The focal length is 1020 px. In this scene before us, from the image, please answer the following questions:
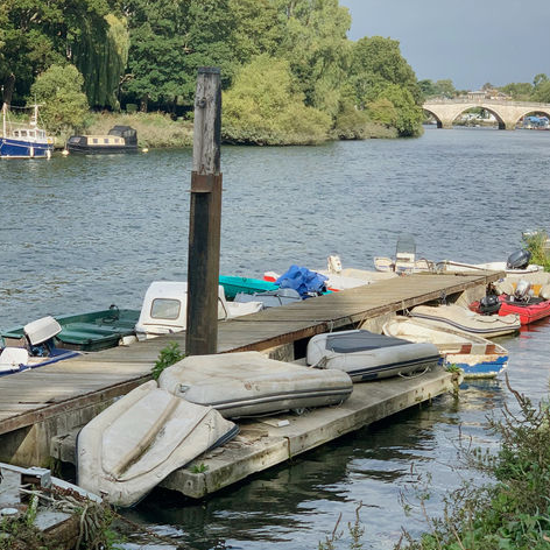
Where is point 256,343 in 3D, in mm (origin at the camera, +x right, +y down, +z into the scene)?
(-271, 1022, 15307)

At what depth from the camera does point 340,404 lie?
13.5 m

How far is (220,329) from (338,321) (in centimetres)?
210

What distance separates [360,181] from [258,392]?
174 ft

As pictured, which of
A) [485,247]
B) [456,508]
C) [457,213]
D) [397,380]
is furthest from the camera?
[457,213]

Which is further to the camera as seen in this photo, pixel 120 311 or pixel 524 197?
pixel 524 197

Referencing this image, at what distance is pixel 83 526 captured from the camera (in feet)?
27.9

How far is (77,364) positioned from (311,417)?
11.1 feet

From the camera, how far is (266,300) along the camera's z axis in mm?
19870

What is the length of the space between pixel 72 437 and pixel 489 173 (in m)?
67.0

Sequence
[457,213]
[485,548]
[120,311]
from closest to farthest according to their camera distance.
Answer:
[485,548], [120,311], [457,213]

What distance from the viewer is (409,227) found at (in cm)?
4199

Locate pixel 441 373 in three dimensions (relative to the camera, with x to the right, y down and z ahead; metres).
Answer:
(2.54, 1.51, 15.64)

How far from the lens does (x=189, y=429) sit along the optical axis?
1101 centimetres

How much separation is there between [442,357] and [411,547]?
30.8 feet

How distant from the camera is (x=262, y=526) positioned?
35.0 ft

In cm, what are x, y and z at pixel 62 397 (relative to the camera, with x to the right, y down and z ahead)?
(-249, 144, 1194)

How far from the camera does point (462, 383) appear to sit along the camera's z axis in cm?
1682

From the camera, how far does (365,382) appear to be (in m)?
14.8

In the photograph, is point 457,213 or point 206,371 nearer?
point 206,371

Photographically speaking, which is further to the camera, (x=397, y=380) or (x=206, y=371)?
(x=397, y=380)

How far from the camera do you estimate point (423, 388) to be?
14.9 metres

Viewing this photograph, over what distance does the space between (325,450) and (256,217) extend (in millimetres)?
30813
